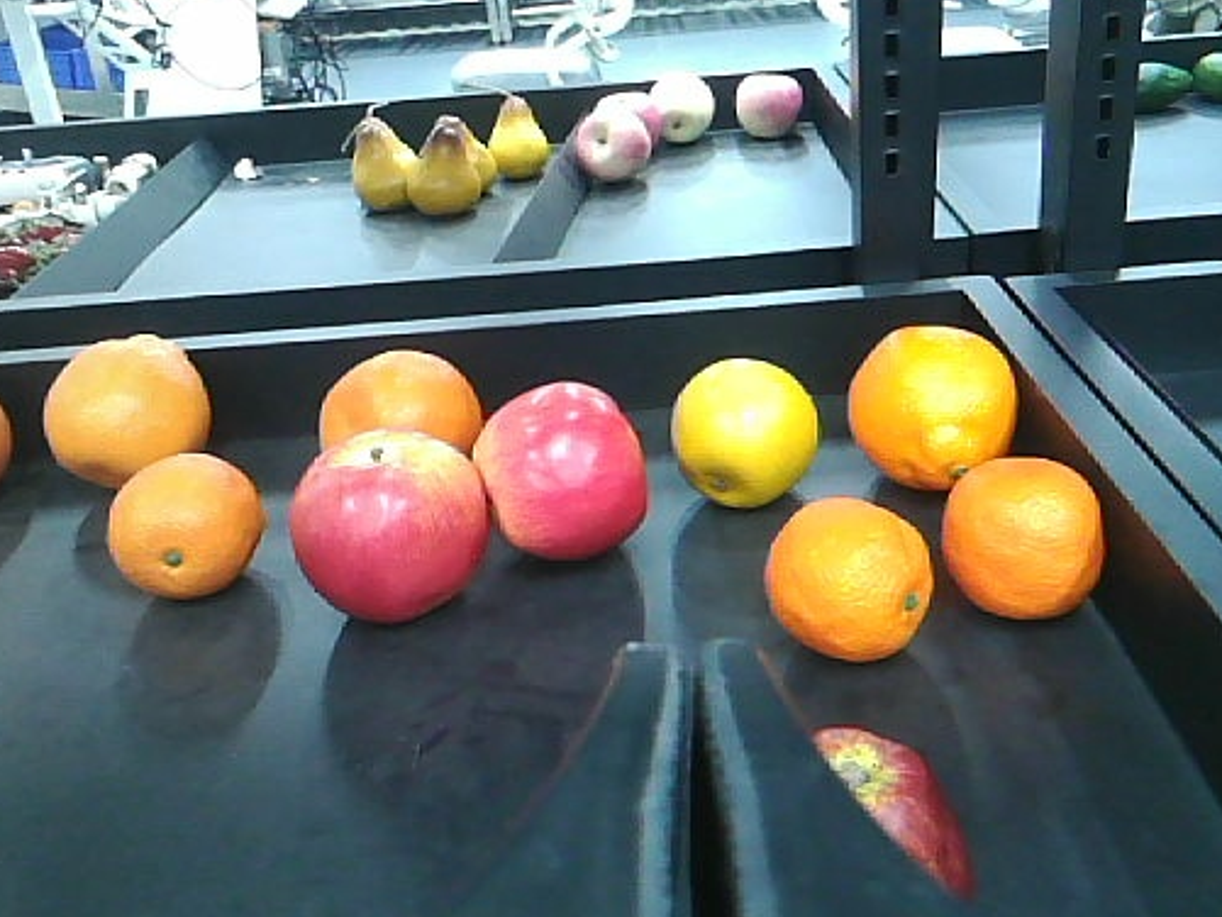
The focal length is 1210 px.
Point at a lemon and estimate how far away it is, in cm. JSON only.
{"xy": [742, 423], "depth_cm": 65.4}
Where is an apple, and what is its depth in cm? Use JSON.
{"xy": [389, 508], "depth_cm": 57.8}
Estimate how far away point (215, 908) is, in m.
0.455
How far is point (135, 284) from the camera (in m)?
1.095
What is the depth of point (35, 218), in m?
1.201
